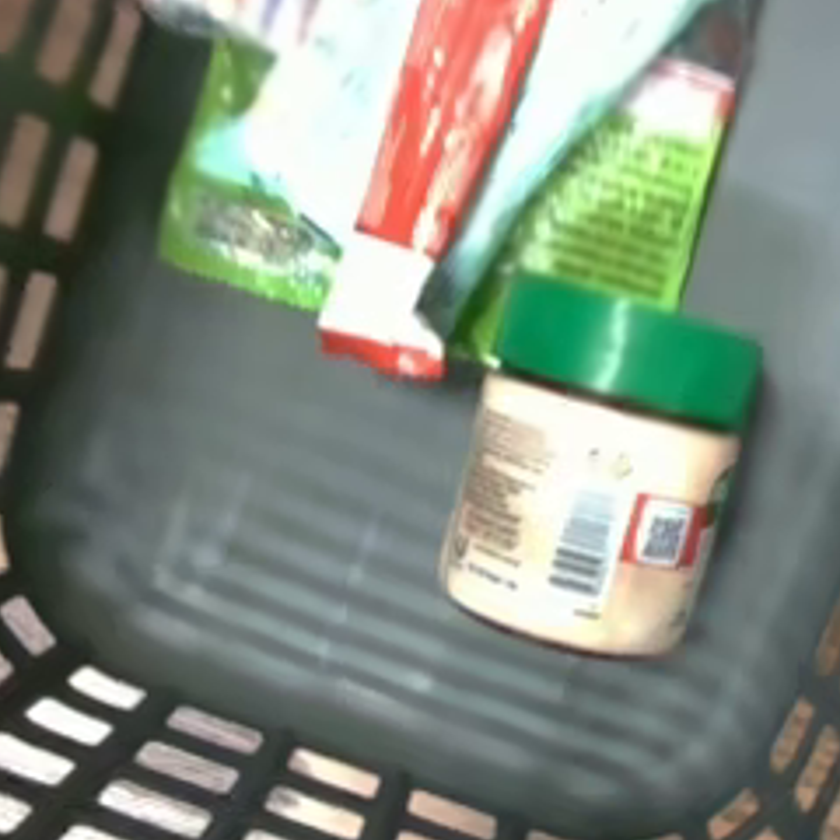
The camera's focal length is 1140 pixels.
How long would a straight line from the green packet at [610, 225] to the green-lidded jar at [624, 383] be? 2.7 in.
Does the green-lidded jar fit in 1 in of space side to side? Reply YES or NO. NO.
Say which is nearer to the lens: the green packet at [610, 225] or the green-lidded jar. The green-lidded jar.
How far from the camera would you say the barcode at [586, 540] is? 10.4 in.
